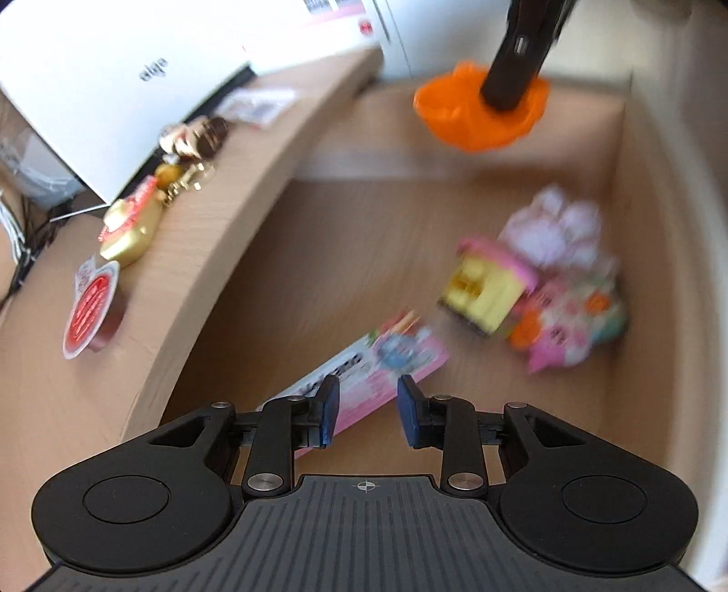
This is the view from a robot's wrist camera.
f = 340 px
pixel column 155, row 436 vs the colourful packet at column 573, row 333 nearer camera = pixel column 155, row 436
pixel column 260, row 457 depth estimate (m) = 0.070
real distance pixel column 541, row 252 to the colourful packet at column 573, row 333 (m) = 0.051
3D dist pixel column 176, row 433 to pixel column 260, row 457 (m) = 0.028
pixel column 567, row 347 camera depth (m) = 0.167
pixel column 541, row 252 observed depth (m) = 0.181
